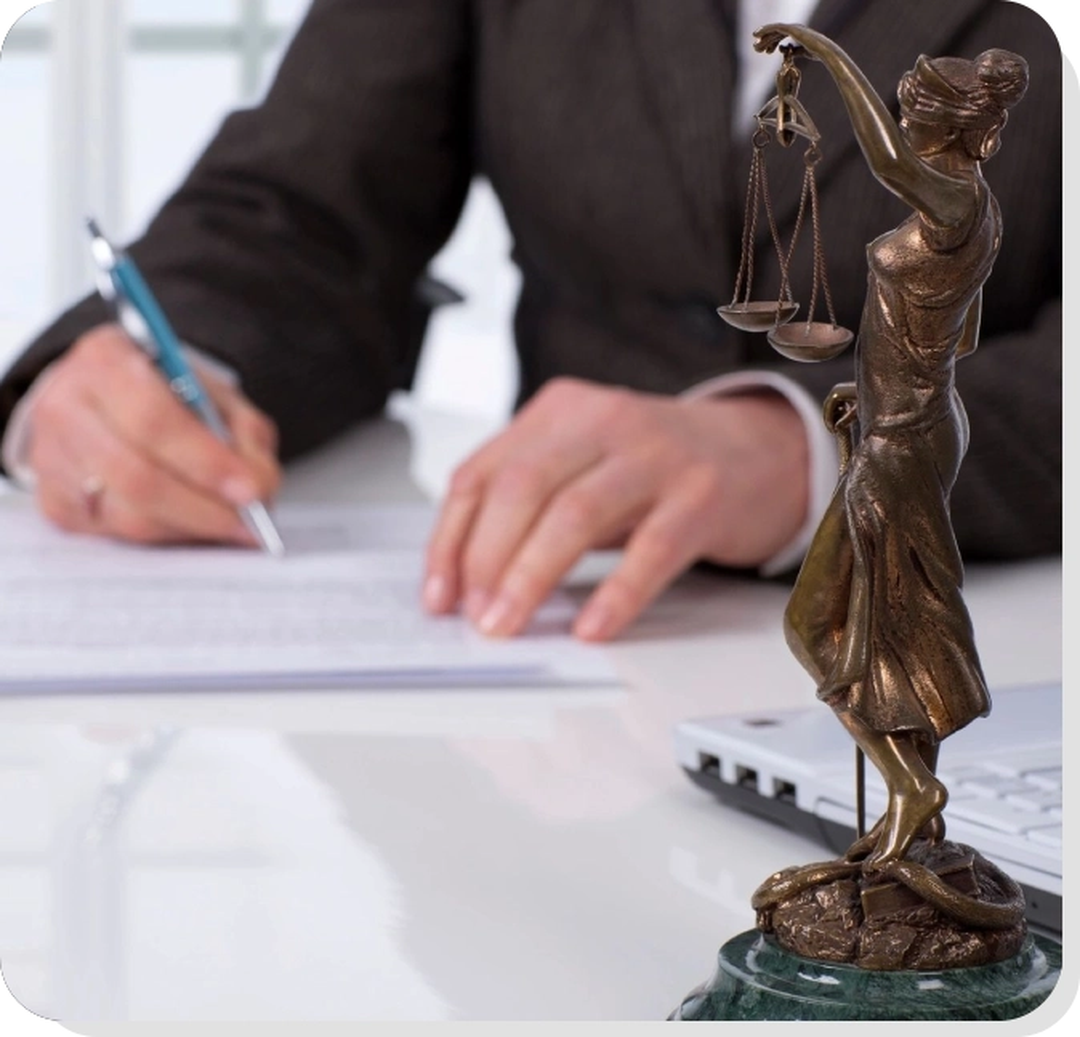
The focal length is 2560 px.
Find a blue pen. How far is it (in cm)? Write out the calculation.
Position in the image: (167, 358)
Edges: (87, 220), (282, 553)
Span in pixels = √((282 - 87)² + (553 - 220)²) = 386 px
True span ≈ 14.7 cm
Depth = focal length × true span / span in pixels = 2560 × 14.7 / 386 = 97.5 cm
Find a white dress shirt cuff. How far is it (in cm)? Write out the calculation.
Position in the image: (814, 447)
Edges: (760, 371), (801, 561)
Span in pixels = √((801 - 760)² + (561 - 371)²) = 194 px
True span ≈ 6.8 cm
Depth = focal length × true span / span in pixels = 2560 × 6.8 / 194 = 89.7 cm
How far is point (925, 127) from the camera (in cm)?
44.1
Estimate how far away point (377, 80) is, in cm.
117.5
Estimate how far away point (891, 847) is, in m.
0.453
